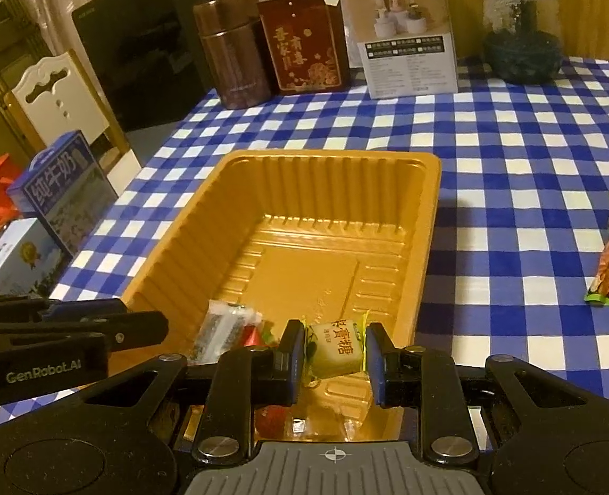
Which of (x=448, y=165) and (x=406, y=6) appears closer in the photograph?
(x=448, y=165)

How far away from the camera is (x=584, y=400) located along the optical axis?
2.39 inches

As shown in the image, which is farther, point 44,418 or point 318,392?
point 318,392

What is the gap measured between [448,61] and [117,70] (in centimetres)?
79.6

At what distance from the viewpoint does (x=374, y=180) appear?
0.355 m

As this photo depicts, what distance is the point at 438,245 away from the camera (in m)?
0.334

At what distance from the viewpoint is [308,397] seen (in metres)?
0.267

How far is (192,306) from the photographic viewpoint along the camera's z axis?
335 mm

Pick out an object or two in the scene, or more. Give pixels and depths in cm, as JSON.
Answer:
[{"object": "yellow candy", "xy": [332, 347], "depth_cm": 13.9}]

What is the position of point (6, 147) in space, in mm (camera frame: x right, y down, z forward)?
(-1506, -479, 1535)

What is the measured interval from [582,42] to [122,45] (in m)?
0.987

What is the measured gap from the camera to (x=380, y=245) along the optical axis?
35.7 cm

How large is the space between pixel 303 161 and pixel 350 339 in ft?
0.847

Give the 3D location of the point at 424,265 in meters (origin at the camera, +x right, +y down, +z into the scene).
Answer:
(0.077, 0.012, 0.247)

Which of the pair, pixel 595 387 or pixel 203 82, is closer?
pixel 595 387

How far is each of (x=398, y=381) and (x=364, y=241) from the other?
277 mm

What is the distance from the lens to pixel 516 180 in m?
0.365

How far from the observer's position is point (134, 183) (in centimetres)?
54.9
